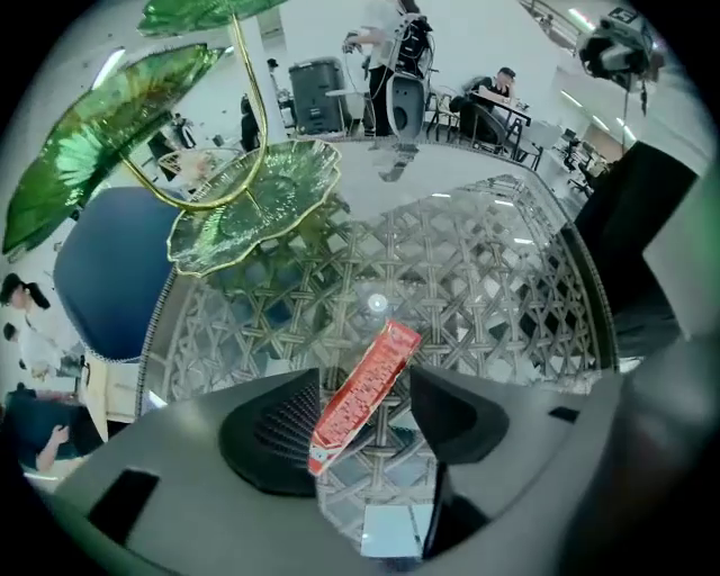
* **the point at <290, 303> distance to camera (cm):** 15
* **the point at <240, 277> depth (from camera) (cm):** 17
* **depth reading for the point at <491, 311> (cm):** 14
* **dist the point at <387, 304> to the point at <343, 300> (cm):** 4
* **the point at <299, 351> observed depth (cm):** 13
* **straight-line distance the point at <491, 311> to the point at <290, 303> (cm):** 19
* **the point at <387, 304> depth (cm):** 15
